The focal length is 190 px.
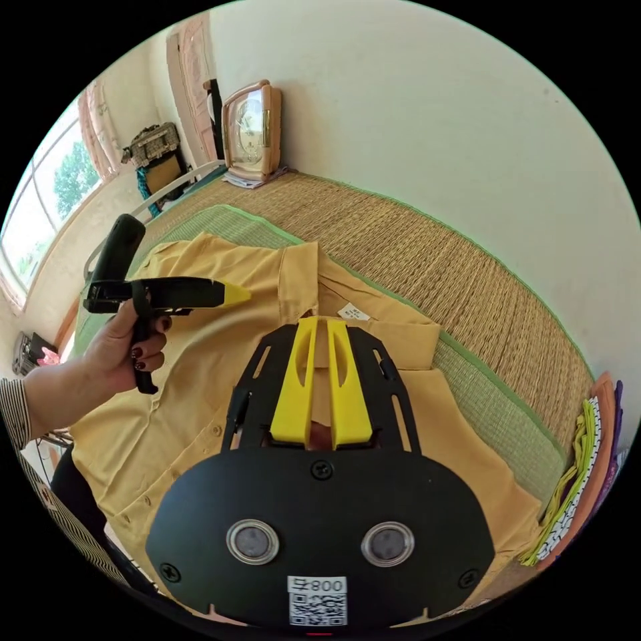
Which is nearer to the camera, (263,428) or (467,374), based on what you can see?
(263,428)

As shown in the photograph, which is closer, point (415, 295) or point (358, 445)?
point (358, 445)

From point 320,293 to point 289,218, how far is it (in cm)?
24.8

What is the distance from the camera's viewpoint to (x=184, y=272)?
0.328m

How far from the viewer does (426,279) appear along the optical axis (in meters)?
0.281

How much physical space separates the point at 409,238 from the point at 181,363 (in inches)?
18.55

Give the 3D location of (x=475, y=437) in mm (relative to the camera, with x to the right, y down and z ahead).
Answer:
(180, 132, 153)

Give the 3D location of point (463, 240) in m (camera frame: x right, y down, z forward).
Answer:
(0.314, -0.190, 0.322)

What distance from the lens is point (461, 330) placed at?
0.240 meters

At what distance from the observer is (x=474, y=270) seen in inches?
11.21

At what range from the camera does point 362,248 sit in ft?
1.077

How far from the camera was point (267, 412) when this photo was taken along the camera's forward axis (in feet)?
0.212

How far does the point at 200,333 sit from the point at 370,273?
0.293 meters

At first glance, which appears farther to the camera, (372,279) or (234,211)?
(234,211)

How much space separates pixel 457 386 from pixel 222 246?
1.592 ft

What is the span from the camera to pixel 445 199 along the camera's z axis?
1.010 ft

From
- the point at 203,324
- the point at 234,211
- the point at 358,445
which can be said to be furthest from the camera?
the point at 234,211

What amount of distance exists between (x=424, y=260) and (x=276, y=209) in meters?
0.370

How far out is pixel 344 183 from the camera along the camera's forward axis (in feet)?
1.514

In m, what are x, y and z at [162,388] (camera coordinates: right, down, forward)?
(-0.259, 0.101, 0.224)

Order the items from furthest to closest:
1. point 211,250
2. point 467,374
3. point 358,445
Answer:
1. point 211,250
2. point 467,374
3. point 358,445

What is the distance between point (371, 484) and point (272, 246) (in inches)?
14.93

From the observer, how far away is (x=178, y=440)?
0.190 m
